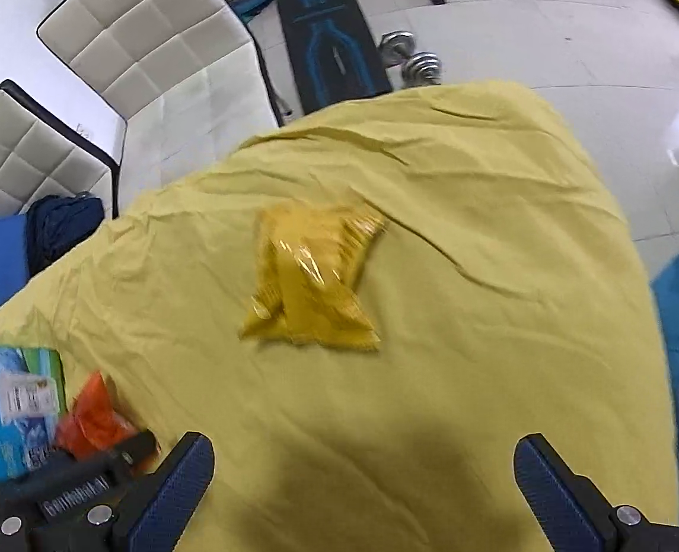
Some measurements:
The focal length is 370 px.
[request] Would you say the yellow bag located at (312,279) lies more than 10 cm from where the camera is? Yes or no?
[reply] yes
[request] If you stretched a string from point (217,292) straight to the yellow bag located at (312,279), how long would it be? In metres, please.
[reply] 0.087 m
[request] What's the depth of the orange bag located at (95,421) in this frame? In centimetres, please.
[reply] 22.3 cm
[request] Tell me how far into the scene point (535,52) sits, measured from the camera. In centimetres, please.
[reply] 103.4 cm
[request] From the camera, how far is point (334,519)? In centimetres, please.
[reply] 18.8 cm
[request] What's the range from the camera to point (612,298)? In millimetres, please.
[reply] 172 mm
